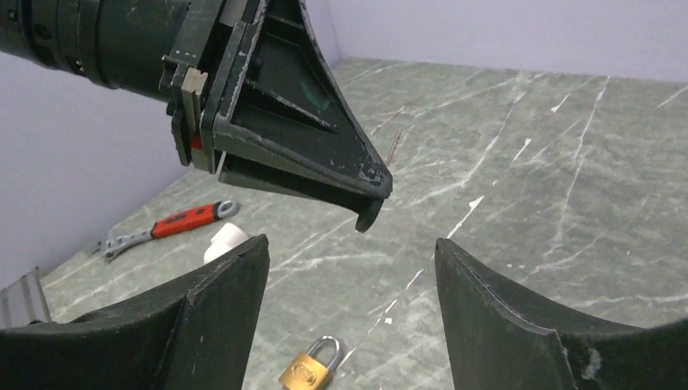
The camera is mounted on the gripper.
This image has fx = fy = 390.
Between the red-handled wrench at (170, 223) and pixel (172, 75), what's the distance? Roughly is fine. 19 in
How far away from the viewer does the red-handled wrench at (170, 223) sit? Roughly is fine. 23 in
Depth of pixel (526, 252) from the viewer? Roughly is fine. 14 in
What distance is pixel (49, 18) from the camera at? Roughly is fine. 6 in
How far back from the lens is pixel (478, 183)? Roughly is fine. 17 in
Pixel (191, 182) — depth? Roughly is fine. 27 in
